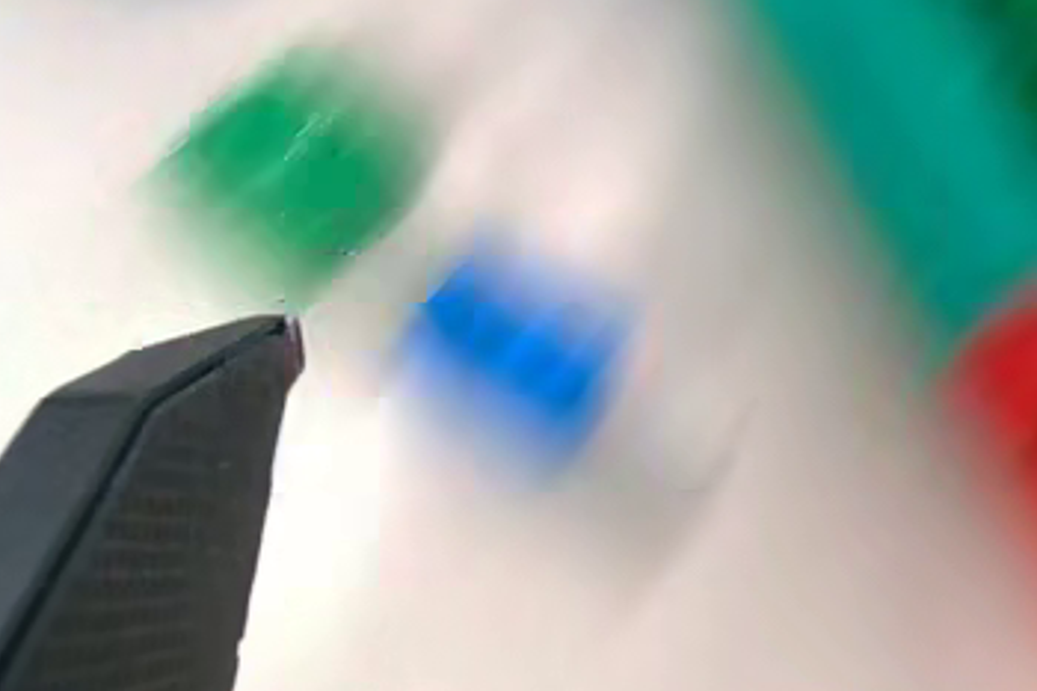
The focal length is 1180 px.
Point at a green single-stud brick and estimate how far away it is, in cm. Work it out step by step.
Position in the image: (303, 164)
Endpoints: (232, 96), (375, 239)
Apparent span = √((375 - 232)² + (239 - 96)²) = 202 px
Physical span ≈ 3.6 cm
Depth = focal length · physical span / apparent span = 1180 · 3.6 / 202 = 21.0 cm
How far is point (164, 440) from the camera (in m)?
0.074
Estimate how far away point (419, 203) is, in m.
0.234
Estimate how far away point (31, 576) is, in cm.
6.1
